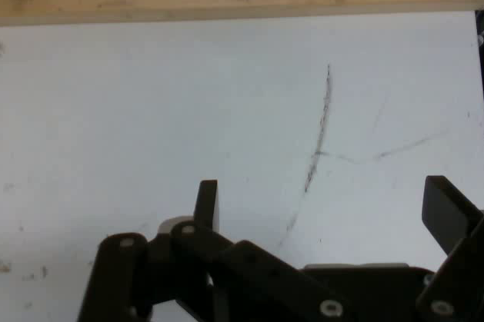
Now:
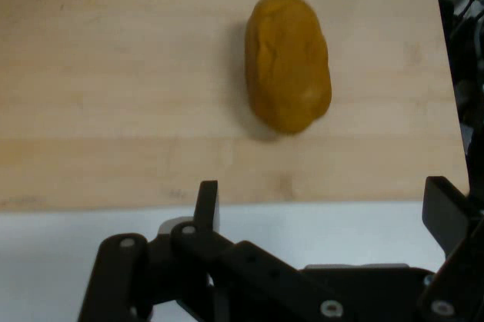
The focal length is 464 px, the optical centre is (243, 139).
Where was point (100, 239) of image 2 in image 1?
[179, 40]
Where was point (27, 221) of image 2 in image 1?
[120, 27]
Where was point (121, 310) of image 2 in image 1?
on the gripper
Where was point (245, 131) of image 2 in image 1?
out of view
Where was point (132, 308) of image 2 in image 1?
on the gripper
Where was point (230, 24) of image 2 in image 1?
out of view
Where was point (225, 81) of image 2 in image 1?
out of view
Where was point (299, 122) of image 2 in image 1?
out of view
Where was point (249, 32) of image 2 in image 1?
out of view
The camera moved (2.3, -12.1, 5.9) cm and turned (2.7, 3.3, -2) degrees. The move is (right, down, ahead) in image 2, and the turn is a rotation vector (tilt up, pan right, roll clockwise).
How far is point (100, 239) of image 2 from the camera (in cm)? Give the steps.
Match in image 1: (179, 40)
Lens distortion: small
Without the rotation = (179, 40) rotated by (-2.7, -3.3, 2) degrees = (155, 59)
Disparity in y = 59 - 239 = -180 px
Pixels from centre = 59 - 139 = -80 px
Depth = (focal length × move down - pixels from centre × move ahead) / disparity = (464 × (-12.1) - (-80) × 5.9) / (-180) = (-5614.4 - (-472)) / (-180) = -5142.4 / (-180) = 28.6 cm
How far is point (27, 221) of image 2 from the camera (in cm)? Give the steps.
Match in image 1: (120, 27)
Lens distortion: small
Without the rotation = (120, 27) rotated by (-2.7, -3.3, 2) degrees = (96, 44)
Disparity in y = 44 - 221 = -177 px
Pixels from centre = 44 - 139 = -95 px
Depth = (focal length × move down - pixels from centre × move ahead) / disparity = (464 × (-12.1) - (-95) × 5.9) / (-177) = (-5614.4 - (-560.5)) / (-177) = -5053.9 / (-177) = 28.6 cm
